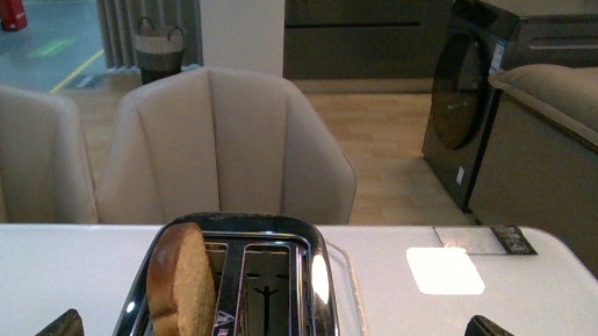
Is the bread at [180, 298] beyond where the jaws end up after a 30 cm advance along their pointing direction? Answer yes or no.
no
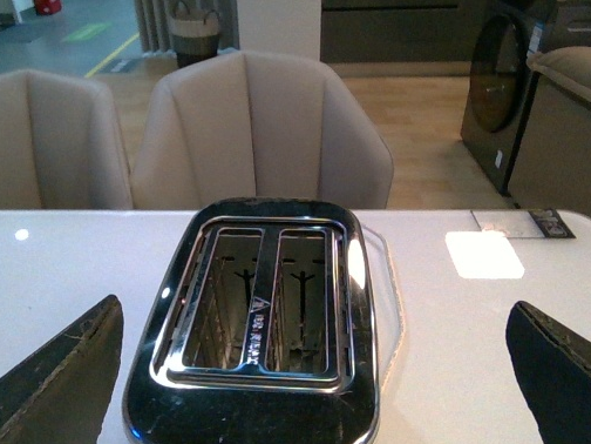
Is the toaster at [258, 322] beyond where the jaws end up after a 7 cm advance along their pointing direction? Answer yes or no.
yes
